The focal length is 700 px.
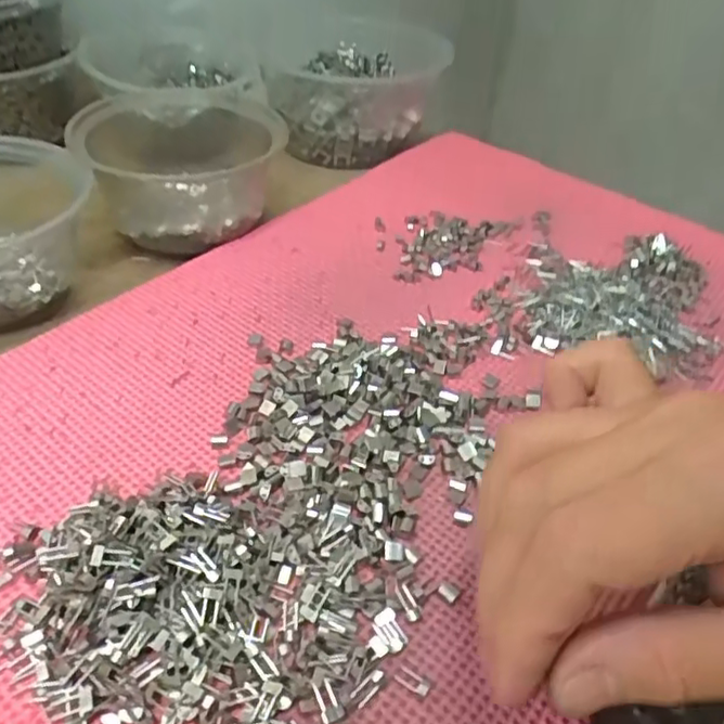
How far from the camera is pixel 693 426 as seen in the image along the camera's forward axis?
0.161 m

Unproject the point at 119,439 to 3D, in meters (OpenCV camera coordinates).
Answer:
(-0.096, 0.031, 0.277)

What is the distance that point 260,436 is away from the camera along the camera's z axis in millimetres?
279

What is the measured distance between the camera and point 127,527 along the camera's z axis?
233mm

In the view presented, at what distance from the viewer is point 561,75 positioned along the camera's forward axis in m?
0.594

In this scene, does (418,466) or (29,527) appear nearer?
(29,527)

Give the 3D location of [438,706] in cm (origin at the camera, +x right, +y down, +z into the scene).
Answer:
(2.3, 10.2, 20.8)

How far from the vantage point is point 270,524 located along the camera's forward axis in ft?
0.813

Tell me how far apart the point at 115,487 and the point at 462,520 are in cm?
12.9

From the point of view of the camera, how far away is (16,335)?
339 mm

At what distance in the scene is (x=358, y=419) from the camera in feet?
0.955

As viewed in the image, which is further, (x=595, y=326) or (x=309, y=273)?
(x=309, y=273)

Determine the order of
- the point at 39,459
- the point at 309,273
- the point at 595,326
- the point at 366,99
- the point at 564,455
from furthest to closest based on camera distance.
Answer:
the point at 366,99 → the point at 309,273 → the point at 595,326 → the point at 39,459 → the point at 564,455

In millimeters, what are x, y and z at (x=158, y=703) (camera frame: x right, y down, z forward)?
(-58, 98, 200)

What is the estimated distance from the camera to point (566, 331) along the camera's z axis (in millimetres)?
340

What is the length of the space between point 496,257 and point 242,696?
27.1 cm

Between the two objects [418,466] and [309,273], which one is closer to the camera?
[418,466]

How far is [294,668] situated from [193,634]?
32 millimetres

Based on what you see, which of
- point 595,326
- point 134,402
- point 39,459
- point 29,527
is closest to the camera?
point 29,527

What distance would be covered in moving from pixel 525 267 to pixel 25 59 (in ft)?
1.099

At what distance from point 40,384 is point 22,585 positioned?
9.8 cm

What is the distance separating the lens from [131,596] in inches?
8.40

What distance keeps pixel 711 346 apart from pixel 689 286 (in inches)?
1.82
